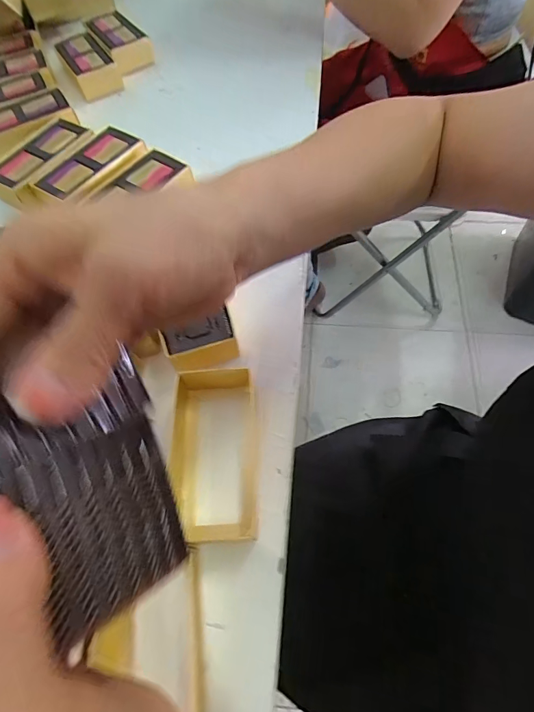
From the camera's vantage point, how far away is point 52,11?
1.925 ft

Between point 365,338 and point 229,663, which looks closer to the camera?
point 229,663

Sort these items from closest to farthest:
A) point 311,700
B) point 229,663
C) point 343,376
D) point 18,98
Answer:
point 229,663 < point 311,700 < point 18,98 < point 343,376

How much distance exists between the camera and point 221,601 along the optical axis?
0.805ft

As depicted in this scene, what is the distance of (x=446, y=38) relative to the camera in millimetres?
569

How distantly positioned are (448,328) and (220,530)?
106.1cm

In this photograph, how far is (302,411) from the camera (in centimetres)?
104.6

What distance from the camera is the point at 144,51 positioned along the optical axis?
1.718ft

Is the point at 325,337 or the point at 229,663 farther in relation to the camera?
the point at 325,337

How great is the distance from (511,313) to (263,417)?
3.675 feet

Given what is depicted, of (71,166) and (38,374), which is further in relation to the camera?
(71,166)

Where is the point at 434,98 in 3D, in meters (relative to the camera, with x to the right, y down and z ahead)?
(0.117, -0.180, 0.272)

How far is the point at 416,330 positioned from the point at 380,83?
669 mm

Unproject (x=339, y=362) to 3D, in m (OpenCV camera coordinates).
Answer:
(0.206, 0.019, 1.112)

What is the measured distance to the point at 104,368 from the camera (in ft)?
0.429

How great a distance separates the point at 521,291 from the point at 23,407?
127.5cm

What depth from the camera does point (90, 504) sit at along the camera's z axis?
12.7 cm

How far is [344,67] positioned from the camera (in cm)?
84.7

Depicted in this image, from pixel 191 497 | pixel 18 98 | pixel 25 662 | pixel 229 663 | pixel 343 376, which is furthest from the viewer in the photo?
pixel 343 376

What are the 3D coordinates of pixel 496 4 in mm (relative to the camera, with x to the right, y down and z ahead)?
(332, -509, 564)

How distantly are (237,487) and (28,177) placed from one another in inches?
15.05

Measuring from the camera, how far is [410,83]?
0.651 m

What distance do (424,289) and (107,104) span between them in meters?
0.848
